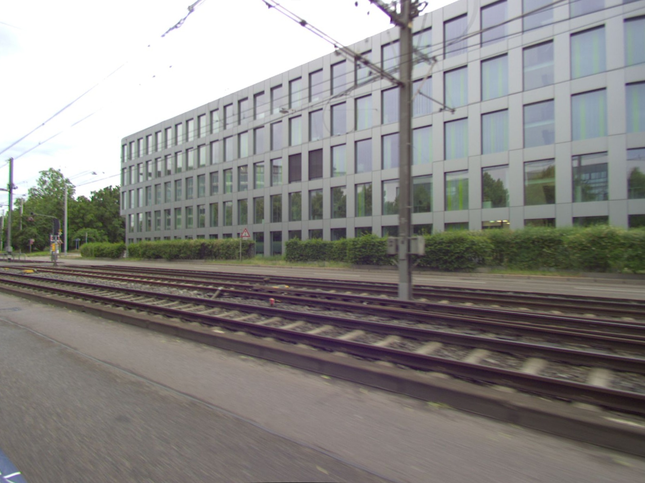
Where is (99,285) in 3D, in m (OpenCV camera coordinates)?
(-9.20, 1.78, 16.07)

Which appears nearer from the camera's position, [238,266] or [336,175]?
[238,266]

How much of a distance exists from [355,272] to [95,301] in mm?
15666

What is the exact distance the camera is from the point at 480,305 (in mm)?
10475

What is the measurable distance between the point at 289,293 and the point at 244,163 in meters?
31.8

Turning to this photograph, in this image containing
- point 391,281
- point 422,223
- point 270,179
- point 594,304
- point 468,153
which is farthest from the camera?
point 270,179

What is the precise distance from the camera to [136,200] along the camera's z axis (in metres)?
56.5

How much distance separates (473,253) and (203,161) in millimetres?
35516

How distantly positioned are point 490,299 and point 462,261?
10.2 metres

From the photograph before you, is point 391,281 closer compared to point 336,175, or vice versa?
point 391,281

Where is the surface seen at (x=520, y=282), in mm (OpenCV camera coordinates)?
(7832, 1599, 16508)

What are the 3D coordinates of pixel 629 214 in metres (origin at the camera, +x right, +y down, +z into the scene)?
(16.40, -1.42, 22.60)

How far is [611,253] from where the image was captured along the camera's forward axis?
651 inches

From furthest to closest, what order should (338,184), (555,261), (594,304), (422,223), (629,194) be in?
(338,184), (422,223), (629,194), (555,261), (594,304)

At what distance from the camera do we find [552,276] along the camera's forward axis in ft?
58.8

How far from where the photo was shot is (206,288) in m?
15.1

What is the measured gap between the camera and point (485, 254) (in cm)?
1985

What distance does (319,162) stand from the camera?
3601 cm

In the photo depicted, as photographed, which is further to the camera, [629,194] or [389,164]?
[389,164]

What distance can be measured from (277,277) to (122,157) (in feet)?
166

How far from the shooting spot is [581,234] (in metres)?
17.4

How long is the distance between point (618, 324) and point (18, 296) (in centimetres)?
1524

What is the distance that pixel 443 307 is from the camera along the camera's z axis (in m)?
9.25
